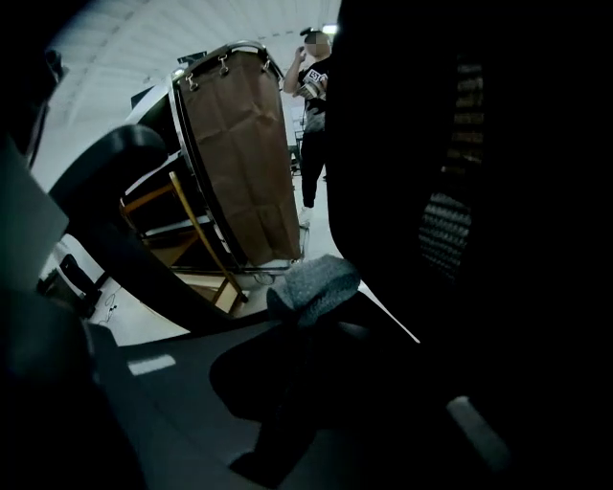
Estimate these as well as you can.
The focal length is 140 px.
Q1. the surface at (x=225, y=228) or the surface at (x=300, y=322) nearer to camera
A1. The surface at (x=300, y=322).

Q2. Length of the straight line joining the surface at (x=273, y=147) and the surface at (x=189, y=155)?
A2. Approximately 31.5 cm.

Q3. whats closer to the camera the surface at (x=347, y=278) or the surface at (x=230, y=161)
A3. The surface at (x=347, y=278).

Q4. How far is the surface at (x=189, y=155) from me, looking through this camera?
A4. Approximately 38.9 cm.

